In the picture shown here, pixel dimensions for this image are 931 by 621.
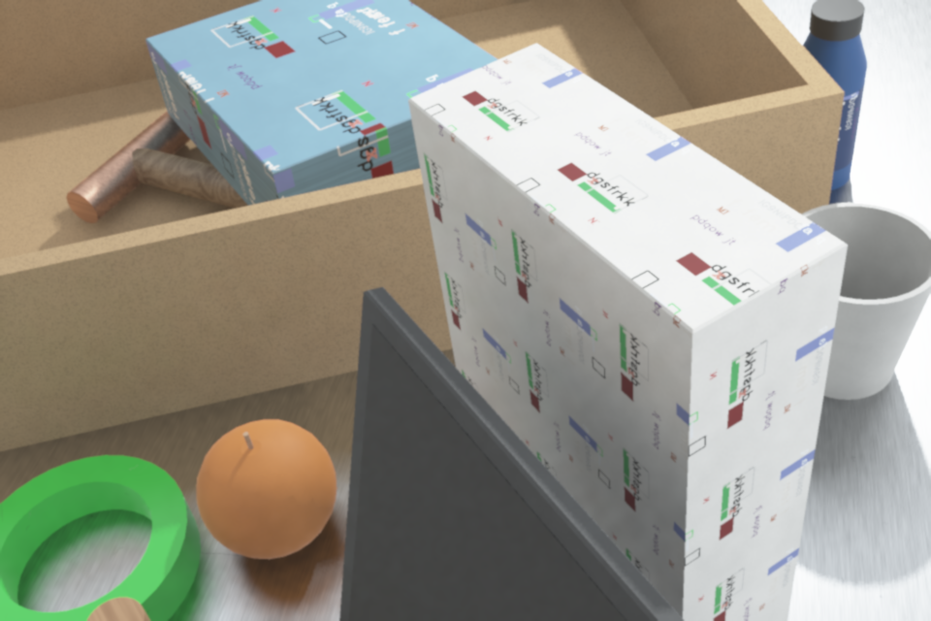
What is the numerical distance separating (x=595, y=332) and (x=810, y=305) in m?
0.07

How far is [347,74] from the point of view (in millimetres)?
692

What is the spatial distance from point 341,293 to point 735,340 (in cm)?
31.0

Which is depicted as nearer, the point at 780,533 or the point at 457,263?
the point at 780,533

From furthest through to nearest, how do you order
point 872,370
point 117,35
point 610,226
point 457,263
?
point 117,35
point 872,370
point 457,263
point 610,226

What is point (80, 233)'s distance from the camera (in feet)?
2.48

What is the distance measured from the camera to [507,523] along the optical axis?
12.98 inches

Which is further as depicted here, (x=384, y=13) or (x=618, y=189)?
(x=384, y=13)

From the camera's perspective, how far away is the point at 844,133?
26.31 inches

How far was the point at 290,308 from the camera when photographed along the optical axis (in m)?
0.59

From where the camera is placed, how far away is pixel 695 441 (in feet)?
1.10

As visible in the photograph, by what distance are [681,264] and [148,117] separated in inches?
25.05

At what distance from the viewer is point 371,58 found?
705mm

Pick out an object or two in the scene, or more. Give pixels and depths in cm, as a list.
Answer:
- box [306,89]: 68.1 cm

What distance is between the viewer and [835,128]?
0.58 metres

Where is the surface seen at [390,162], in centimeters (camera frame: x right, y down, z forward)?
(-4.5, -8.9, 65.2)

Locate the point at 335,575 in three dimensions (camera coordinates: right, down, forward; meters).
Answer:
(-0.064, 0.130, 0.529)

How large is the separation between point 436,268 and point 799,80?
0.22 metres
